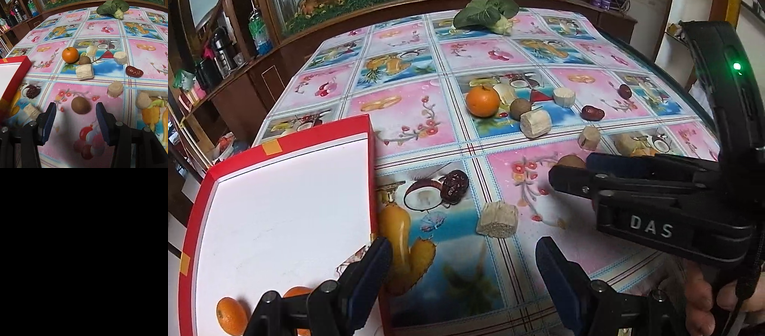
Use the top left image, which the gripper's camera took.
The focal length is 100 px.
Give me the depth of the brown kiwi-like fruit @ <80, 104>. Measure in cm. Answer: 12.7 centimeters
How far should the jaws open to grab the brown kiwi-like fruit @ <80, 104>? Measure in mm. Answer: 25 millimeters
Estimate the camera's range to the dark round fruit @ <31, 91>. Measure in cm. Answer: 16.8 centimeters
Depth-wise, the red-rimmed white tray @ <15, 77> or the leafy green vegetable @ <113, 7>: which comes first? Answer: the red-rimmed white tray
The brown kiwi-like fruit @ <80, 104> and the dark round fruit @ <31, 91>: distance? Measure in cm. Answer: 9.7 centimeters
